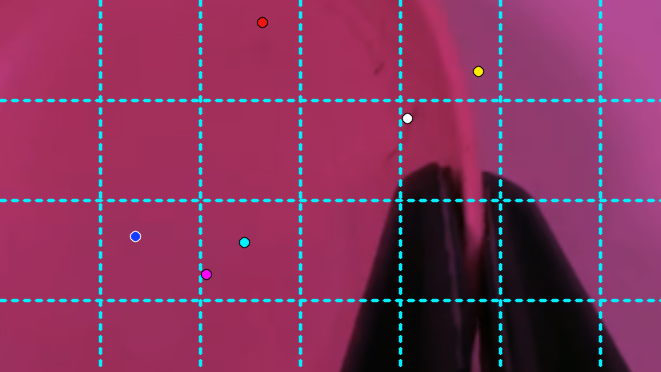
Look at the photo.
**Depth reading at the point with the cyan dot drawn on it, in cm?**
17.6 cm

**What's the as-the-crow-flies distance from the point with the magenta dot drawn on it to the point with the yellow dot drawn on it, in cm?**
8.5 cm

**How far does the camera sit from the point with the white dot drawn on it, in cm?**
15.2 cm

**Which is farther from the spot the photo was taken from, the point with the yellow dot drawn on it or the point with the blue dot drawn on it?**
The point with the blue dot drawn on it

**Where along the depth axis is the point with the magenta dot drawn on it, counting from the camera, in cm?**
18.2 cm

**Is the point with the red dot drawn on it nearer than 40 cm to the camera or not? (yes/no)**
Yes

